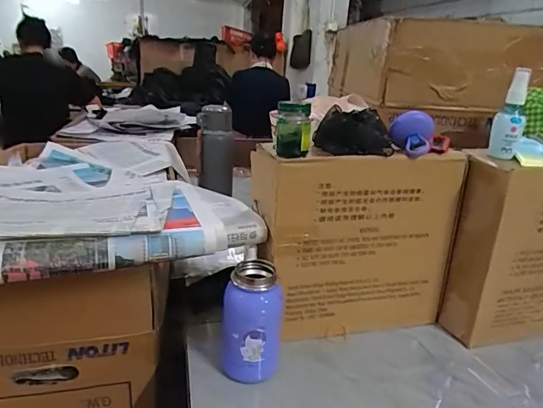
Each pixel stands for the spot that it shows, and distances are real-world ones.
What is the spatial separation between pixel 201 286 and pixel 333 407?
11.86 inches

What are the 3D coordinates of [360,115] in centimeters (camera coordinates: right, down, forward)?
(11.9, -11.7, 57.5)

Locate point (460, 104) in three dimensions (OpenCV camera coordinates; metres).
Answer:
(0.350, -0.185, 0.804)

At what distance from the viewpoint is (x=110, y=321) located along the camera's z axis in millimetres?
626

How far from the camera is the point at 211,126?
1001 mm

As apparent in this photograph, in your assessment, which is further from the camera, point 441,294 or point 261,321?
point 441,294

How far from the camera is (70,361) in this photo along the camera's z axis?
63.4 centimetres

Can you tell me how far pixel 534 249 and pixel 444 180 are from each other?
16.2 centimetres

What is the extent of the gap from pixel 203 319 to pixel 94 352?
0.540 feet

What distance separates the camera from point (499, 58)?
79.6cm

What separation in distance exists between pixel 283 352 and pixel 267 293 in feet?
0.448

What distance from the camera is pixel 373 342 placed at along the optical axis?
0.634 meters

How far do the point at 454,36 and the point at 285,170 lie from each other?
0.467 m

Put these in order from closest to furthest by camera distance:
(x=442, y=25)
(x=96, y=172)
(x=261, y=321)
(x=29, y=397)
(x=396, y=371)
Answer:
(x=261, y=321)
(x=396, y=371)
(x=29, y=397)
(x=442, y=25)
(x=96, y=172)

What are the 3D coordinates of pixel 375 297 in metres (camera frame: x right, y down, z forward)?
(0.157, 0.141, 0.654)

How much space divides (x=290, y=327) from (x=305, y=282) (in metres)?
0.076

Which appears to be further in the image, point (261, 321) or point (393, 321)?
point (393, 321)

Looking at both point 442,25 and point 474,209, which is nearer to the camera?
point 474,209

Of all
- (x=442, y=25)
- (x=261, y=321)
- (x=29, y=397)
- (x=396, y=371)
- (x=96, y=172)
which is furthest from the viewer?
(x=96, y=172)

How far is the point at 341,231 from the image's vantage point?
0.599 meters

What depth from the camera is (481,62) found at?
2.637 ft

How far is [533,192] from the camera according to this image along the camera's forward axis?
0.579m

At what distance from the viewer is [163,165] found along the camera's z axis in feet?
3.186
